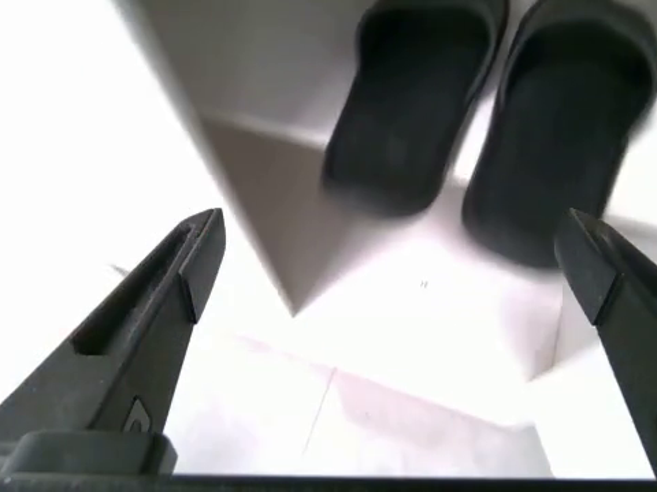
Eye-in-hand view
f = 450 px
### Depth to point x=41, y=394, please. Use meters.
0.078 m.

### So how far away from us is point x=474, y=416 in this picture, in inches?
22.8 in.

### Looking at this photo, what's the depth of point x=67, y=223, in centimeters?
49.9 cm.

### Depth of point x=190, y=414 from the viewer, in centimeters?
62.7 cm.

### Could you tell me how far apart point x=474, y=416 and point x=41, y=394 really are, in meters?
0.592 m.

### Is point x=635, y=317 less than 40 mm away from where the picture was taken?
No.

